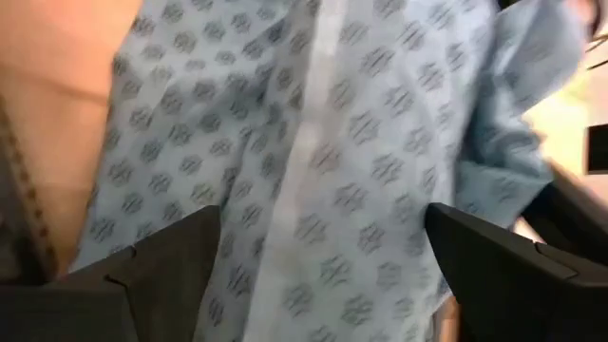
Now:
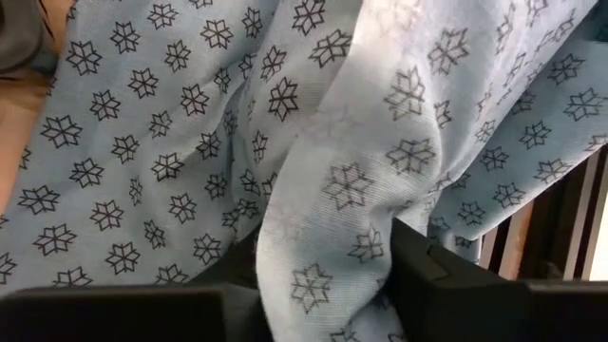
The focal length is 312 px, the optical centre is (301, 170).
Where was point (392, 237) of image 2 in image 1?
on the gripper
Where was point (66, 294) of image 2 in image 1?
on the gripper
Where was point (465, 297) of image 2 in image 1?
on the gripper
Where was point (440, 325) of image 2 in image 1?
on the gripper
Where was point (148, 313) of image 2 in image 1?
on the gripper
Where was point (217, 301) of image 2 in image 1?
on the gripper
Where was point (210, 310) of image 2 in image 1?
on the gripper
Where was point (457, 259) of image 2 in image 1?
on the gripper
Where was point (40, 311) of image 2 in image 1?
on the gripper
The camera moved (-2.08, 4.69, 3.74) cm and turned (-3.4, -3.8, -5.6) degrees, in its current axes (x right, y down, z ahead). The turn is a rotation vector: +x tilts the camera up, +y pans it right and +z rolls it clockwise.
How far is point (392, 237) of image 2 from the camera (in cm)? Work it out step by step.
In image 1: it moves with the camera, so can't triangulate
Depth ≈ 8.1 cm
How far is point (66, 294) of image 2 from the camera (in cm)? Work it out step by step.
In image 1: it moves with the camera, so can't triangulate
Depth ≈ 3.6 cm
